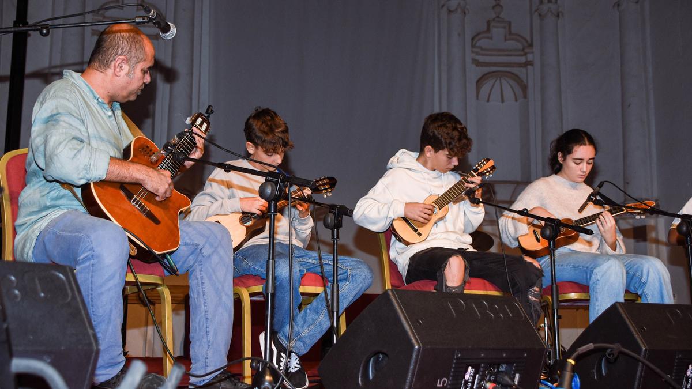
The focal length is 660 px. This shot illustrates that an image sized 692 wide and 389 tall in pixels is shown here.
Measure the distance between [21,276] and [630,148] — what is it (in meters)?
5.20

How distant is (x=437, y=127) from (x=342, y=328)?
1195 millimetres

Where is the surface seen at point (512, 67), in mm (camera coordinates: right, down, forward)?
(1493, -1144, 5969)

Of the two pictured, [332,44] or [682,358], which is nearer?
[682,358]

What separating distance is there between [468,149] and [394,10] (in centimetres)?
233

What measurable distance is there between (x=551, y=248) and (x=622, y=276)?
553mm

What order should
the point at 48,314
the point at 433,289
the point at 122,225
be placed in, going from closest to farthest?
1. the point at 48,314
2. the point at 122,225
3. the point at 433,289

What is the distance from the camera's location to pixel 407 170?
368 centimetres

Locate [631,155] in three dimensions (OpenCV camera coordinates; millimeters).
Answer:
(2367, -321, 5520)

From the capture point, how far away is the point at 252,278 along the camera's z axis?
3.06m

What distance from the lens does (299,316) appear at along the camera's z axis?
315 cm

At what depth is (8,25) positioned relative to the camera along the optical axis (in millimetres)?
4938

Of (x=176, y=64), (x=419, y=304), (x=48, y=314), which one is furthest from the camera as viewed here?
(x=176, y=64)

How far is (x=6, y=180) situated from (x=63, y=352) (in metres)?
1.45

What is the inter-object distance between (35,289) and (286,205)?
1.95 meters

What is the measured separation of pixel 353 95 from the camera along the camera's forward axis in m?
5.38

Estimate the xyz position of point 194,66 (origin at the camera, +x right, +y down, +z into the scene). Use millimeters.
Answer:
(-1181, -995, 5168)

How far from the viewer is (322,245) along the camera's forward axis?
5.07m

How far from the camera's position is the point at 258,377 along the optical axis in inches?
80.3

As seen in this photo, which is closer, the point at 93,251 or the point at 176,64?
the point at 93,251

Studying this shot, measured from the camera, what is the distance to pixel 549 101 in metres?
5.73

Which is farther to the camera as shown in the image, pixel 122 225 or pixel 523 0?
pixel 523 0

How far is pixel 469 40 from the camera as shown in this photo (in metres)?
5.84
